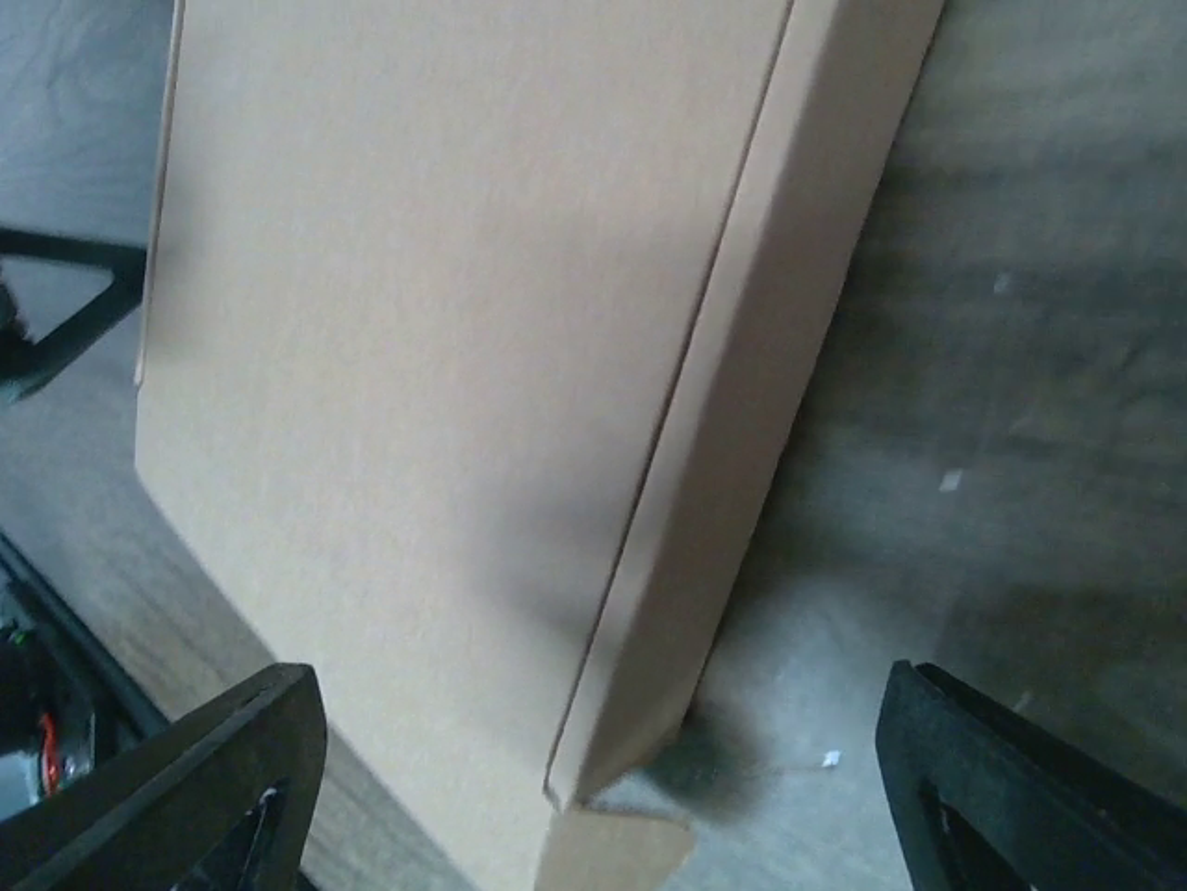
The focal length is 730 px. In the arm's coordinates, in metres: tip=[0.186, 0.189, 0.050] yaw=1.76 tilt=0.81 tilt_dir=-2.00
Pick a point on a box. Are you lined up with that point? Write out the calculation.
Box: at (501, 264)
Where the gripper would land if lowered vertically: (753, 643)
Gap right in the picture ≈ -0.024 m
Gap up in the picture ≈ 0.064 m
Picture right, in the arm's axes = (cos(yaw), sin(yaw)) = (cos(1.76), sin(1.76)) = (-0.188, 0.982)
Picture up, in the arm's axes = (-sin(yaw), cos(yaw)) = (-0.982, -0.188)
Move = gap right × picture right + gap up × picture up = -0.024 × (-0.188, 0.982) + 0.064 × (-0.982, -0.188) = (-0.058, -0.036) m
New position = tip + move = (0.186, 0.189) + (-0.058, -0.036) = (0.128, 0.153) m
Length of the move = √((-0.058)² + (-0.036)²) = 0.068 m
Lined up (within 0.02 m)? 0.068 ≥ 0.02, so no
